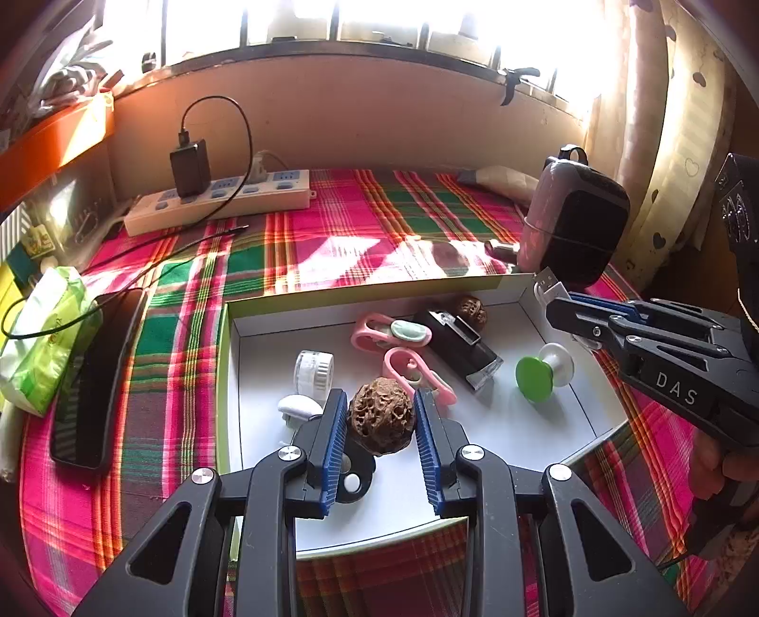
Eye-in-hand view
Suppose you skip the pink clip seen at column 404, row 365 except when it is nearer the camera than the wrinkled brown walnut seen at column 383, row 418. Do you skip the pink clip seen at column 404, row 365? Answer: Yes.
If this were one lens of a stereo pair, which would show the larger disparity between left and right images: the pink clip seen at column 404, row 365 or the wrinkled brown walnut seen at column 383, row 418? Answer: The wrinkled brown walnut.
